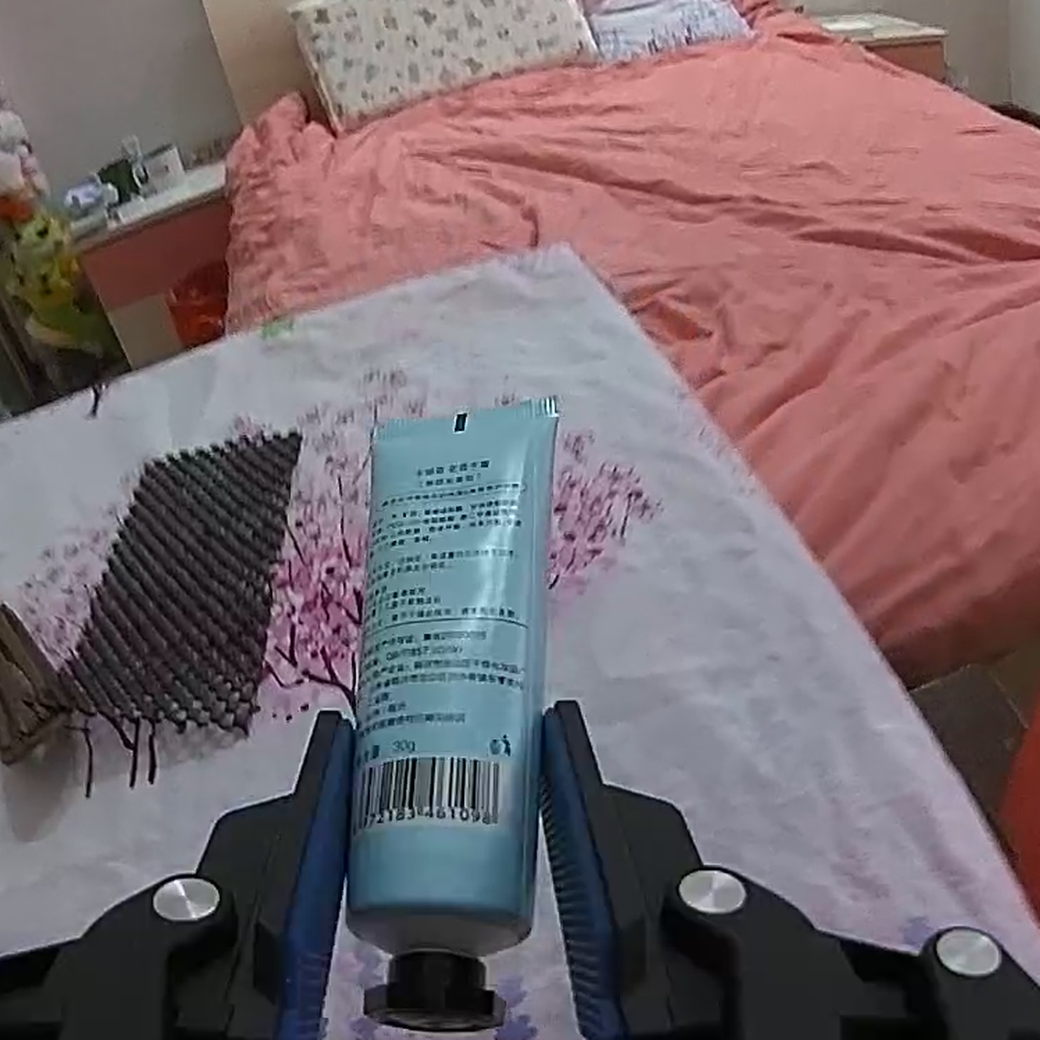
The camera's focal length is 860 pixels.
**Question:** Is the light blue cream tube at pixel column 441, row 875 more than 4 centimeters wide, edge to edge?
**Answer:** Nope

**Question:** How far off is the light blue cream tube at pixel column 441, row 875 from whoever took this picture? Reply in plain English.
**Answer:** The light blue cream tube at pixel column 441, row 875 is at a depth of 9.5 centimeters.

